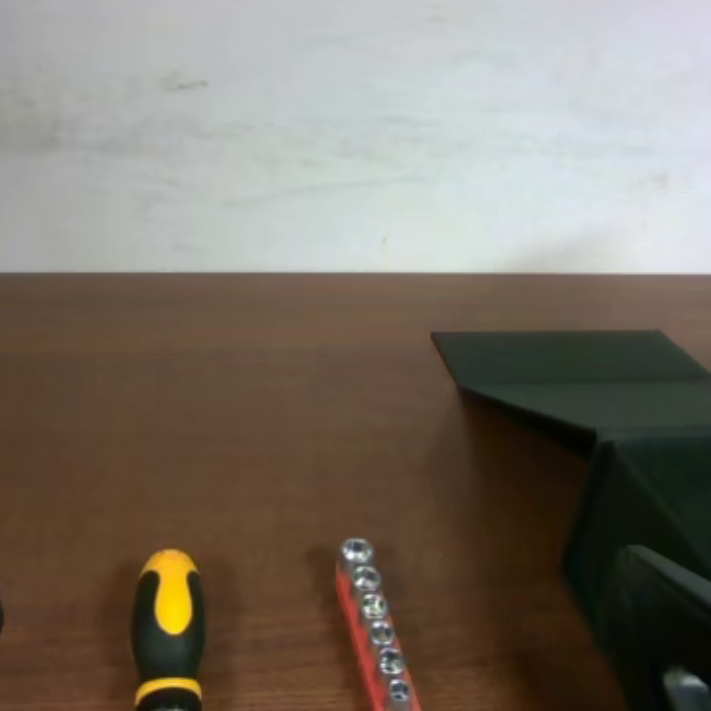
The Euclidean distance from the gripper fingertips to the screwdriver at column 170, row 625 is 17.6 cm.
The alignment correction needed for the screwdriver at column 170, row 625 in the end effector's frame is 5.2 cm to the left and 13.0 cm down.
